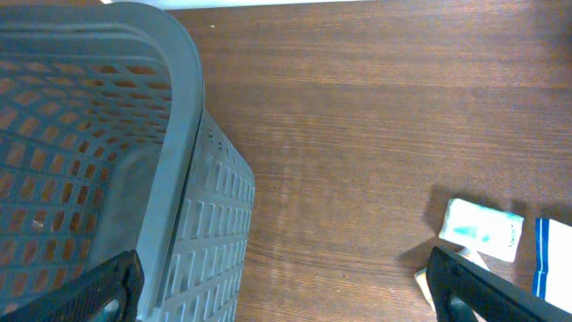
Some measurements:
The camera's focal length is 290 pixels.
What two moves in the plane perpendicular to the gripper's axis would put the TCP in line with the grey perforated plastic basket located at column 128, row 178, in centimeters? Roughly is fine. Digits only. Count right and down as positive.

-25, 15

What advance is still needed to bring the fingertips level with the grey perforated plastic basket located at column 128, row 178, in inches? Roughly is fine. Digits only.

13

